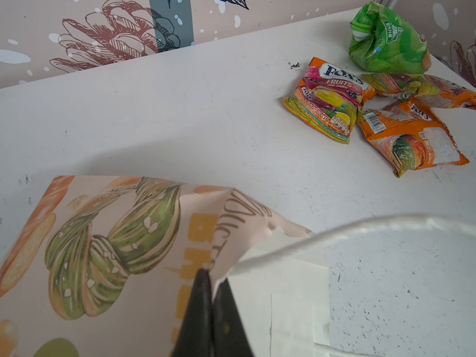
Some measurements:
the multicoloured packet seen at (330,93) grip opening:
11.3 centimetres
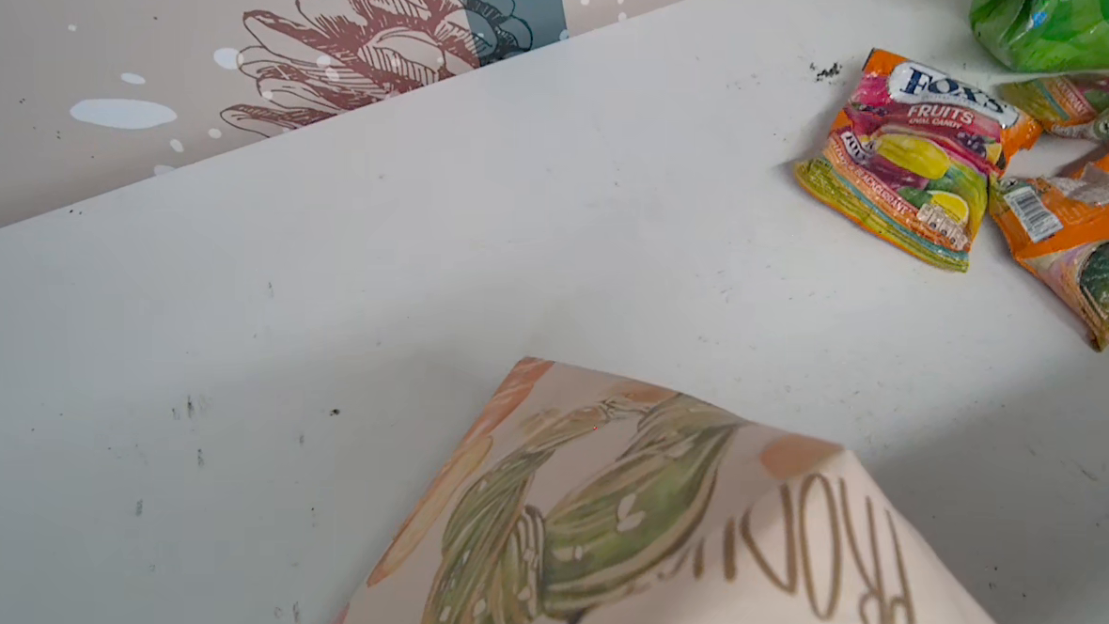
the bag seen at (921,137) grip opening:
11.5 centimetres
